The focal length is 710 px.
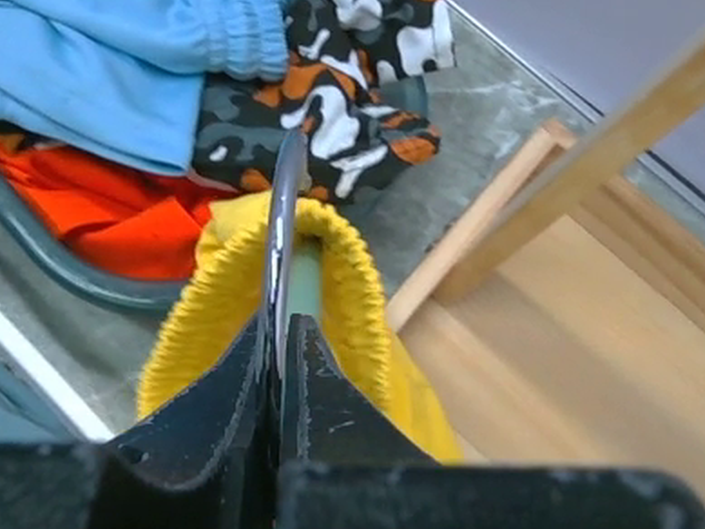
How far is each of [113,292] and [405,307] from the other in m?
0.159

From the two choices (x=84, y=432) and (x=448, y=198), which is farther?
(x=448, y=198)

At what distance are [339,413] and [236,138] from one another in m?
0.272

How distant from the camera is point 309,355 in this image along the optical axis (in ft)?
0.374

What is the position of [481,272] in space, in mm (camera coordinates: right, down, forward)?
(73, 5, 410)

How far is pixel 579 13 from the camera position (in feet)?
1.769

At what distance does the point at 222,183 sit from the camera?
347mm

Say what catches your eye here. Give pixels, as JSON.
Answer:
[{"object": "yellow waistband", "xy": [368, 305]}]

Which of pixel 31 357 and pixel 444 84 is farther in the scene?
pixel 444 84

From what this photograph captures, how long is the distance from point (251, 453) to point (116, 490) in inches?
1.63

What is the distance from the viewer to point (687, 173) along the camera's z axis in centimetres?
58.6

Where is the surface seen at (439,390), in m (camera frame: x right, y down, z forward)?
(0.052, 0.076, 0.435)

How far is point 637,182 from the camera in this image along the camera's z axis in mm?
564

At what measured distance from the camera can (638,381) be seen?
0.480 metres

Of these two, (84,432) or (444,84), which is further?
(444,84)

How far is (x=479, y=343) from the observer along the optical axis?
45.5 centimetres

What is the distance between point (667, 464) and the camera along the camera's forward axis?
0.462 m

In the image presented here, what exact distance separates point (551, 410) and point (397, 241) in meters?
0.144
